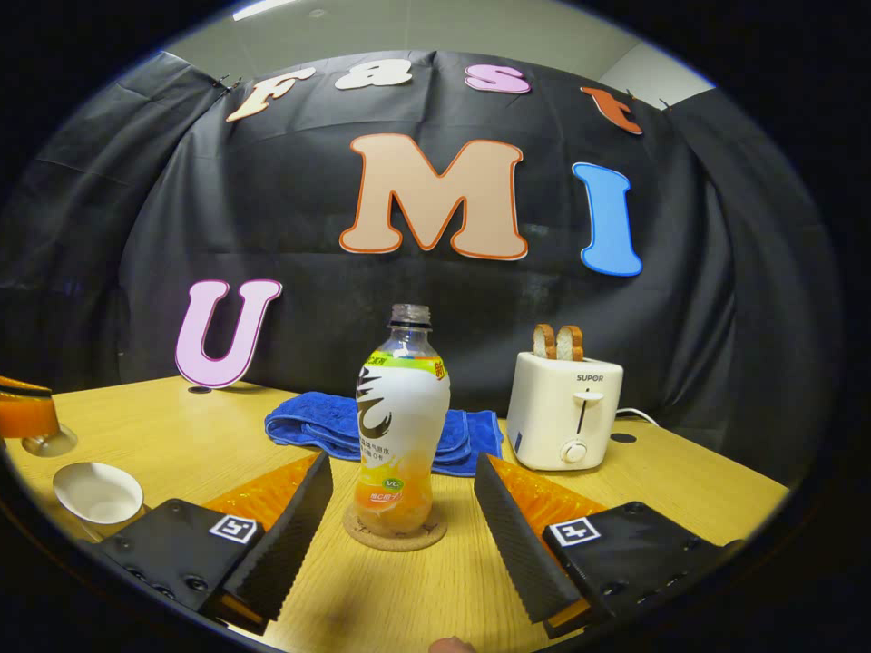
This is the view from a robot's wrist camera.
Operator: After img = np.flipud(img), which side of the bottle at column 405, row 384 is the toaster on, left or right? Return JSON.
Robot: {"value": "right"}
Operator: In a mirrored, selfie-style preview of this shot, which way from the toaster is the bottle at column 405, row 384: right or left? Return JSON.
Robot: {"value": "right"}
Operator: If a robot cleared objects in order of distance from the camera, farthest first, would the toaster be cleared before the bottle at column 405, row 384? Return JSON.
Robot: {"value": "yes"}
Operator: Would the toaster need a longer hook than the bottle at column 405, row 384 to pull it in to the camera? Return JSON.
Robot: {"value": "yes"}
